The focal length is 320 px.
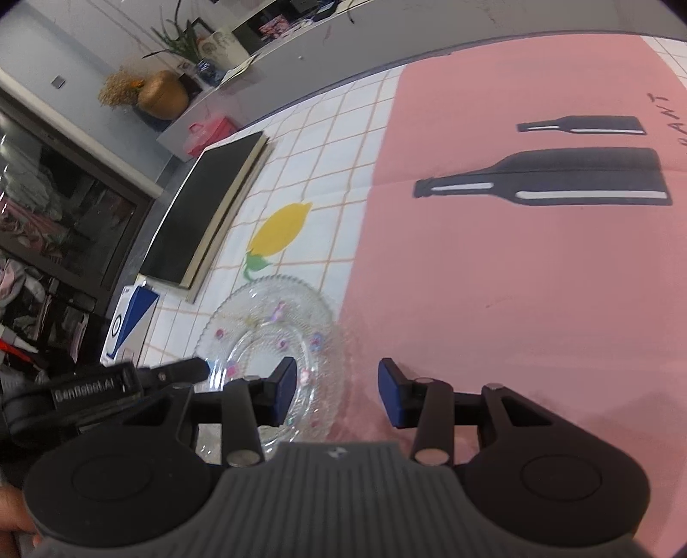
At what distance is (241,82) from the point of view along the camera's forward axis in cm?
132.7

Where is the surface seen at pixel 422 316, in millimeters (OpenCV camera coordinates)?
(46, 14, 172)

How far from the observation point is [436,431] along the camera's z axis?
6.7cm

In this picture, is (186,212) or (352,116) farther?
(186,212)

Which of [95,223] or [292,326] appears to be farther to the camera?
[95,223]

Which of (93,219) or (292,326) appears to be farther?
(93,219)

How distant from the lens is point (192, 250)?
31.3 centimetres

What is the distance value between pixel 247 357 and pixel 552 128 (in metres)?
0.276

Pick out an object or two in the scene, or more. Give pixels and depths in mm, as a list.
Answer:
- pink placemat [515, 266]: 152 mm

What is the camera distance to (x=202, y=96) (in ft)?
4.925

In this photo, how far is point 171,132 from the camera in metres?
1.745

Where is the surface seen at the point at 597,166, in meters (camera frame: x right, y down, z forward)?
(0.158, -0.075, 0.139)

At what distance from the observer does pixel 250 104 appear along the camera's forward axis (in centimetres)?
146.1

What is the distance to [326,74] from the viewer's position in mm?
1223

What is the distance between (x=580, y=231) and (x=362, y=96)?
271 mm

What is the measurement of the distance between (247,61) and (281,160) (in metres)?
1.443

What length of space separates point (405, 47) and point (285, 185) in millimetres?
1163

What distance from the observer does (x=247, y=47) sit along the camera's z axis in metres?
1.339
